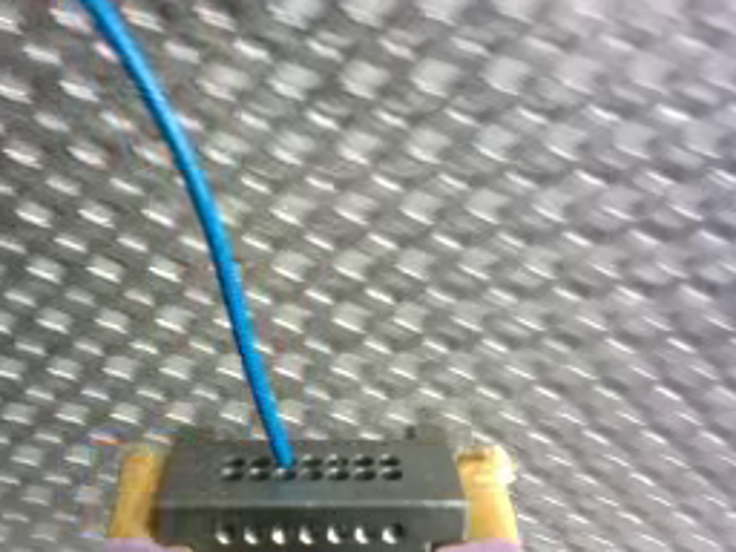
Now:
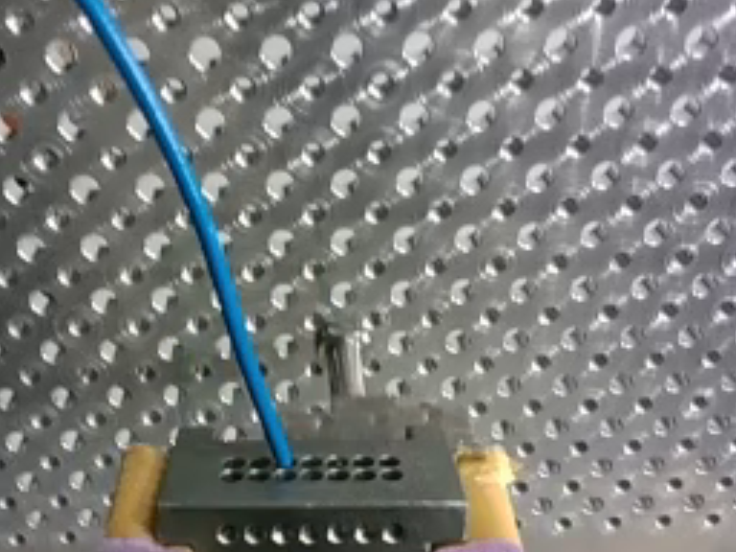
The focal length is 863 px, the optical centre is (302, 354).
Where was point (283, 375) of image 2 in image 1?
hidden
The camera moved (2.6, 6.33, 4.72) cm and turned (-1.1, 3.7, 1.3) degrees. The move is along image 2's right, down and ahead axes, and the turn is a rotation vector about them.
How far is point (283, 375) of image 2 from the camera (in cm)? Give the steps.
In image 1: hidden, so can't triangulate
Depth by eye ≈ 32.1 cm
